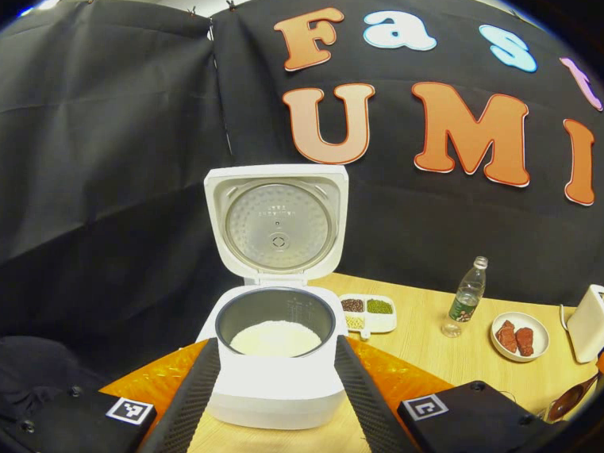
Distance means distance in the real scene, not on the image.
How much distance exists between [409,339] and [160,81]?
3.780 ft

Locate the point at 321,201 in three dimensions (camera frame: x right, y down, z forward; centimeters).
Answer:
(3.3, -4.7, 41.0)

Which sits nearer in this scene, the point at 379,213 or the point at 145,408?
the point at 145,408

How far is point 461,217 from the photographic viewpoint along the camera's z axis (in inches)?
24.99

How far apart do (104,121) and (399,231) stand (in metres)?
0.95

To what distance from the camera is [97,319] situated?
526 mm

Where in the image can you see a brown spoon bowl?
[567,401]

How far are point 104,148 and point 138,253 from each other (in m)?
0.38

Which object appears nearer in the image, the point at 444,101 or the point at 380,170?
the point at 444,101

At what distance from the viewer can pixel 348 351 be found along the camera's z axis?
0.12 m

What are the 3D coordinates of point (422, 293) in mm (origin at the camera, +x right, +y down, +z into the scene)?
(379, 224, 696)

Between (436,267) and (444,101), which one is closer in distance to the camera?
(444,101)

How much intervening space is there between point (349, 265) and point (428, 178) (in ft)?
1.45

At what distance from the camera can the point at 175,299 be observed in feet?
2.80

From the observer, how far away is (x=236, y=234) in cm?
46.3

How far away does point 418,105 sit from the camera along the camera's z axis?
599mm

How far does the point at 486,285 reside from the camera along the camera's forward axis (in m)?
0.59

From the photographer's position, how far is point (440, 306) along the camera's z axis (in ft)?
2.03

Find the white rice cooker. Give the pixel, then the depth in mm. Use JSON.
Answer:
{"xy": [275, 396], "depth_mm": 241}
